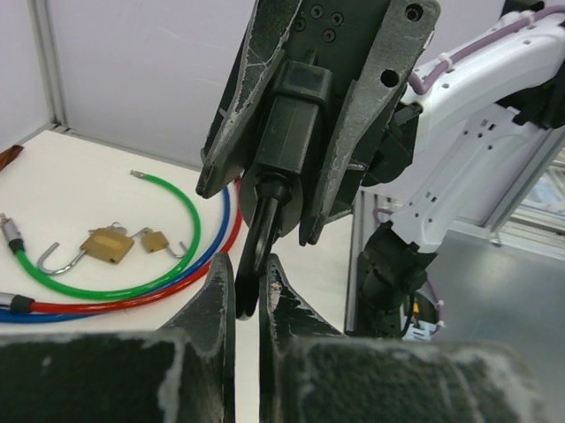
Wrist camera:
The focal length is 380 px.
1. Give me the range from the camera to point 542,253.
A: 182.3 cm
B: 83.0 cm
B
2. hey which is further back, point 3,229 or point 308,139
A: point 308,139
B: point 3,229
B
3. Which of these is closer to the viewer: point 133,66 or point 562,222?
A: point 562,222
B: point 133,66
B
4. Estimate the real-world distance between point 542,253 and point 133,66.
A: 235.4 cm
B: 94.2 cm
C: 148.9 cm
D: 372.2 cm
B
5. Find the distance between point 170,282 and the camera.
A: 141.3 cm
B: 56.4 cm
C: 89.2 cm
B
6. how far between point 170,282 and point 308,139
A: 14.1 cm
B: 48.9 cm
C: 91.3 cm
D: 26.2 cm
B
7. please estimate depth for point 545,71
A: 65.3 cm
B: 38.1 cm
B
